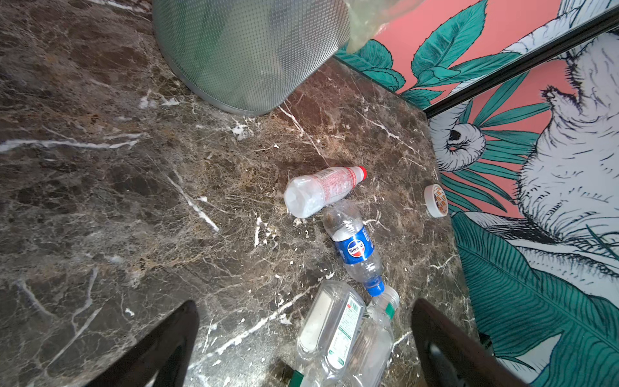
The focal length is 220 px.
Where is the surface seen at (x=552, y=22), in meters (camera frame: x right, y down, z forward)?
(0.628, -0.387, 0.546)

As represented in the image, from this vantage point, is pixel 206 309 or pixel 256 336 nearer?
pixel 206 309

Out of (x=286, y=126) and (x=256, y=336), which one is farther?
(x=286, y=126)

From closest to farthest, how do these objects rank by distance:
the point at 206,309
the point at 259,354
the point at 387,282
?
the point at 206,309
the point at 259,354
the point at 387,282

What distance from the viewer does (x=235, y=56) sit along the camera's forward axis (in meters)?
0.233

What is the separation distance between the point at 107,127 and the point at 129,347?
0.690ft

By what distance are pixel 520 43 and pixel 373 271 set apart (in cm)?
74.0

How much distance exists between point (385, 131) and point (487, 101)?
424 millimetres

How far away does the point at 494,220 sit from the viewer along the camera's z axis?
0.679m

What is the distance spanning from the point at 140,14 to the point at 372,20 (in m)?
0.299

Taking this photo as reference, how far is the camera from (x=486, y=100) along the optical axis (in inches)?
28.52

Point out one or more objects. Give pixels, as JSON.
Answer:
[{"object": "clear bottles", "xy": [334, 328]}]

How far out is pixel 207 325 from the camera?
0.246m

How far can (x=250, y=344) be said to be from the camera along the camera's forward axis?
268 millimetres

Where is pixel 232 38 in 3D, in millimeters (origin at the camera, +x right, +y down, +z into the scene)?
(-70, -137, 215)

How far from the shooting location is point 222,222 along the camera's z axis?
28.3 centimetres

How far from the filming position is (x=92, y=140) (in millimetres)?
225

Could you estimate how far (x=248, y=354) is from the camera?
0.263 meters
